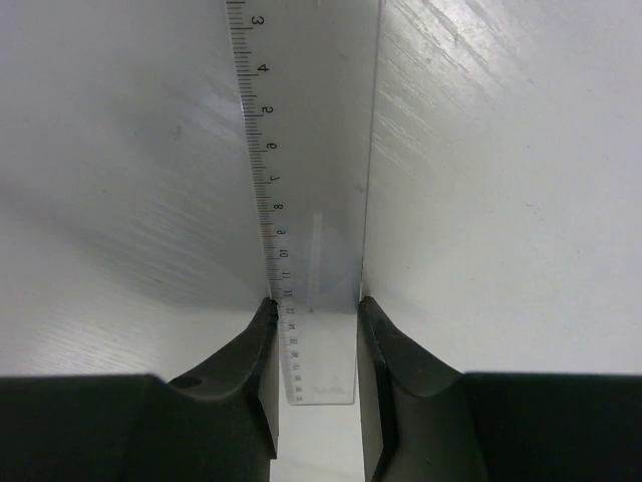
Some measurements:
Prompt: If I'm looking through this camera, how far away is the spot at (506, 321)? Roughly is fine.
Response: about 16 cm

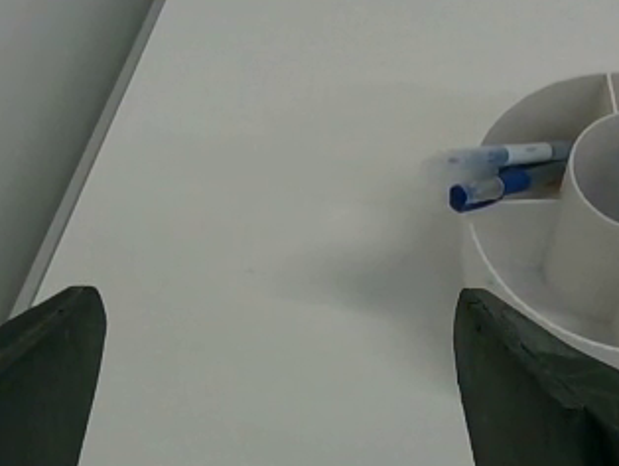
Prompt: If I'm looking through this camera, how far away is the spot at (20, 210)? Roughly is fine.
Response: about 58 cm

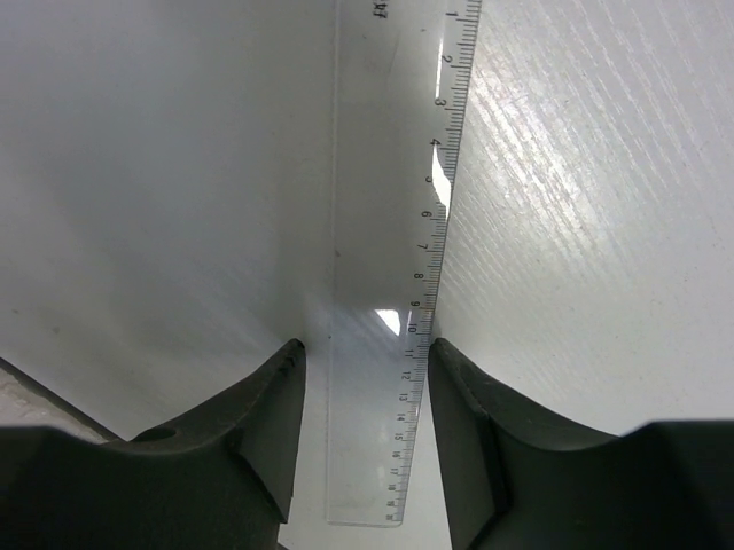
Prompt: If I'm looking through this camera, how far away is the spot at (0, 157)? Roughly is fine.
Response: about 12 cm

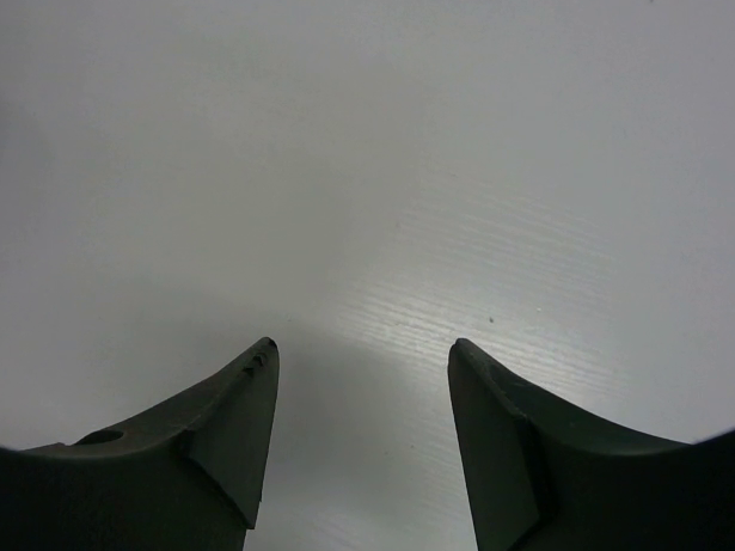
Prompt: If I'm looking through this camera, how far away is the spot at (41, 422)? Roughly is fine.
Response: about 26 cm

